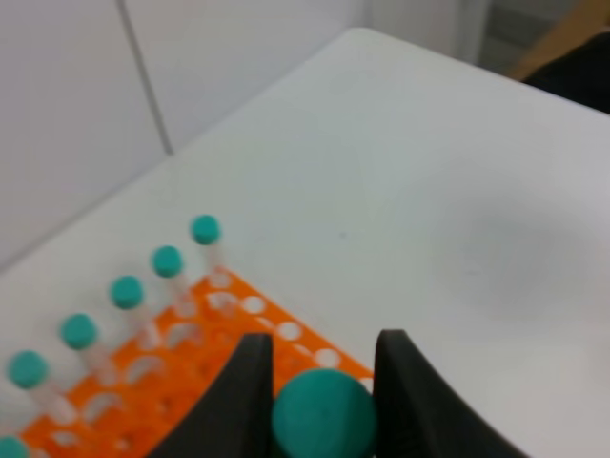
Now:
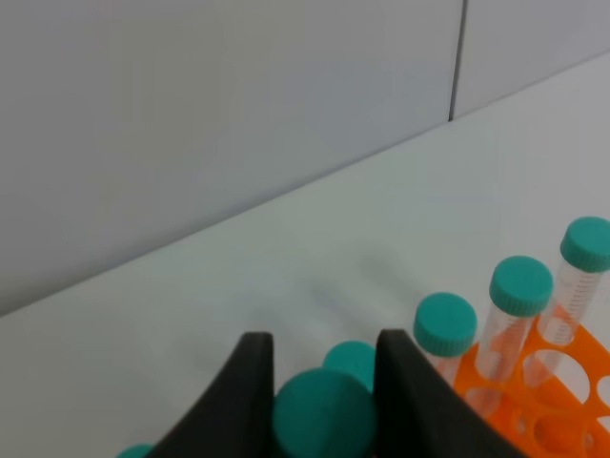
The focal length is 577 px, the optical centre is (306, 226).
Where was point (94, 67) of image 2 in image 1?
out of view
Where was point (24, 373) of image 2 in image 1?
out of view
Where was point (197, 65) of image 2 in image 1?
out of view
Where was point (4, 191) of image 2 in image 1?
out of view
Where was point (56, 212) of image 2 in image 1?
out of view
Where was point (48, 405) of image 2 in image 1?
out of view
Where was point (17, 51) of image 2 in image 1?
out of view
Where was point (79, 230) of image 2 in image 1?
out of view
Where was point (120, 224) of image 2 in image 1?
out of view
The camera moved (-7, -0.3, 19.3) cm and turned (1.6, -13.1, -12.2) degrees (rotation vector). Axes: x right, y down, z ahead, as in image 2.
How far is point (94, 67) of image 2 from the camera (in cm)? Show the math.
Match in image 1: out of view, so can't triangulate
Depth ≈ 34.4 cm
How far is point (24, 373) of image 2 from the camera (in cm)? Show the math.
Match in image 1: out of view, so can't triangulate
Depth ≈ 35.3 cm
